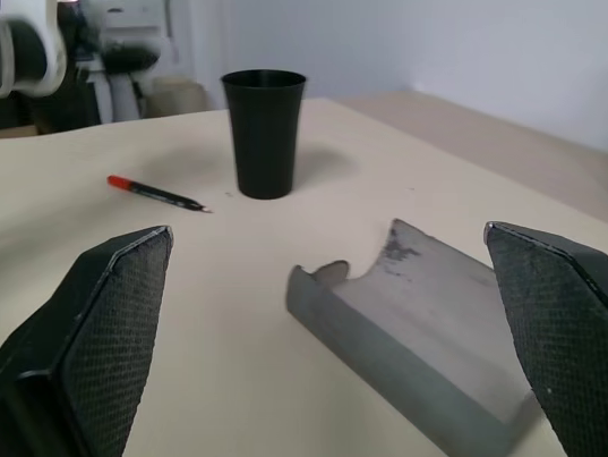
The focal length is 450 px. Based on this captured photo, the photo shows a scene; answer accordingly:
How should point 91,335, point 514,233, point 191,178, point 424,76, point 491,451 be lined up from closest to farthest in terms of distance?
1. point 91,335
2. point 514,233
3. point 491,451
4. point 191,178
5. point 424,76

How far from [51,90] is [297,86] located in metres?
0.204

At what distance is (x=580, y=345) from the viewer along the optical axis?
0.070m

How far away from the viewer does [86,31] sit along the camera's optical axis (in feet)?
1.088

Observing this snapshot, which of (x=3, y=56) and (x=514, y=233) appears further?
(x=3, y=56)

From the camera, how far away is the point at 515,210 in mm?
457

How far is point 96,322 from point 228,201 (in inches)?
15.35

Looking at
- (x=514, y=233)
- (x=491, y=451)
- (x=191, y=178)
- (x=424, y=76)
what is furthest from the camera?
(x=424, y=76)

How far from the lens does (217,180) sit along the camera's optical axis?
48.9 cm

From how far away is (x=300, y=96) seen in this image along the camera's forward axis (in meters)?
0.426

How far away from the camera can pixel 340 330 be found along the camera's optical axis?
0.884 ft

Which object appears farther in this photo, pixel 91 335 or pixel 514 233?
pixel 514 233

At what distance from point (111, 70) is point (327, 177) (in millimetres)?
256

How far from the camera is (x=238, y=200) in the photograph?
45.2 centimetres

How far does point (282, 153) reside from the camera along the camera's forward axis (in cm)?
43.6

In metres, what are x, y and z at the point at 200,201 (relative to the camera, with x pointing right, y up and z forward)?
(-0.103, 0.028, 0.446)

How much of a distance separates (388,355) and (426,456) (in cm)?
5.1

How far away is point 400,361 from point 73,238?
0.291m

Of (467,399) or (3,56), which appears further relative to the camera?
(3,56)

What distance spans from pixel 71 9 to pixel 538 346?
1.199 ft

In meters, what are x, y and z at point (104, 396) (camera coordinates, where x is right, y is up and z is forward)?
(-0.030, -0.025, 0.066)

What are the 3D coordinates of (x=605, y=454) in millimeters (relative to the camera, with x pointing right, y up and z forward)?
(43, -32, 66)

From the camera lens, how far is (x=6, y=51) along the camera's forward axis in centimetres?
27.8
